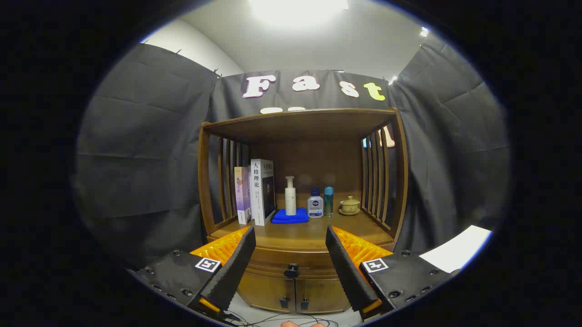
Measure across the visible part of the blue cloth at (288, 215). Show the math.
True size ~ 12.2 cm
Edges: (273, 217), (307, 214)
Size in the image = sqrt((307 - 273)**2 + (217 - 214)**2) = 34 px
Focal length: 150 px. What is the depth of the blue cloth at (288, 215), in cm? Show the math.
Distance = focal length * true size / size in the image = 150 * 12.2 / 34 = 53.8 cm
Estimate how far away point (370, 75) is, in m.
1.380
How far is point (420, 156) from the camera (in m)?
0.829
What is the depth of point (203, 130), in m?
0.371
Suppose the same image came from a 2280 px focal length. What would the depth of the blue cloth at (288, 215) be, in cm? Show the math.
Distance = focal length * true size / size in the image = 2280 * 12.2 / 34 = 818.1 cm
